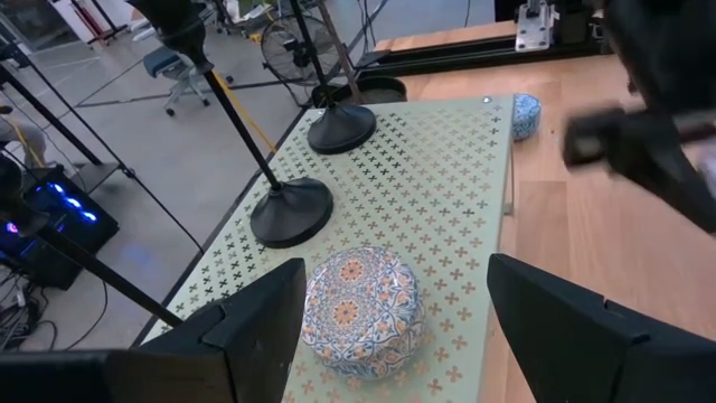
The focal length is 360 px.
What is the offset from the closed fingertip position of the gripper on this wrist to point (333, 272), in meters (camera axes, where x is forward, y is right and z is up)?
(0.077, -0.024, -0.015)

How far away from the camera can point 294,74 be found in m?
2.50

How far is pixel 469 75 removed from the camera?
2.023 feet

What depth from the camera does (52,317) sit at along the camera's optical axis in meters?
1.76

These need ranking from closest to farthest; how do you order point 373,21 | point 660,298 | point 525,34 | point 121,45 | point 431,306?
point 431,306, point 660,298, point 525,34, point 373,21, point 121,45

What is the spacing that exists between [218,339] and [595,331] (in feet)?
0.21

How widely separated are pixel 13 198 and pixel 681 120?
0.36 meters

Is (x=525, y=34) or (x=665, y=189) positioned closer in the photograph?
(x=665, y=189)

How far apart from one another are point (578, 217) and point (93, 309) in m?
2.09

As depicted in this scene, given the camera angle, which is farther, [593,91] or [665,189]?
[593,91]

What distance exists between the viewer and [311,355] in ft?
0.66

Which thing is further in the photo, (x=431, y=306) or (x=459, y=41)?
(x=459, y=41)

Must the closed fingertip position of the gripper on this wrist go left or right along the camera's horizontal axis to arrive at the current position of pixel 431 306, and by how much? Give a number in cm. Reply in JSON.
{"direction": "right", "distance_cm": 2.9}

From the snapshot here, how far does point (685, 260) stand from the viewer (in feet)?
1.02

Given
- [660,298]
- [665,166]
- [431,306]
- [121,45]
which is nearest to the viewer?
[431,306]

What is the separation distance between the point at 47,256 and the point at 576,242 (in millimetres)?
2391

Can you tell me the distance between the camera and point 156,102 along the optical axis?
344.1 cm

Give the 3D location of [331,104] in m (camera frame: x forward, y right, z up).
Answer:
(0.332, -0.027, 0.092)

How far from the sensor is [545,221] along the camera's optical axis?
377 millimetres

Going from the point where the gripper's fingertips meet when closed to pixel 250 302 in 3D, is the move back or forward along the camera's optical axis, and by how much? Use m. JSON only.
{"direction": "back", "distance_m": 0.035}

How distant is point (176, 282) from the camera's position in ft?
5.58

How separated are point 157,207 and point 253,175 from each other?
2.085ft

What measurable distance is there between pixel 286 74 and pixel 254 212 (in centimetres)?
242.2

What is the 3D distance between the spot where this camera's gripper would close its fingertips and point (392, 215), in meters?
0.15

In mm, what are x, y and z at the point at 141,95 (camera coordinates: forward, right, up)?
(3704, -2266, 1132)

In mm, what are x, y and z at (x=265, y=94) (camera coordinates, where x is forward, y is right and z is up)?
(2862, -756, 878)

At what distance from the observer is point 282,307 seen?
0.272 ft
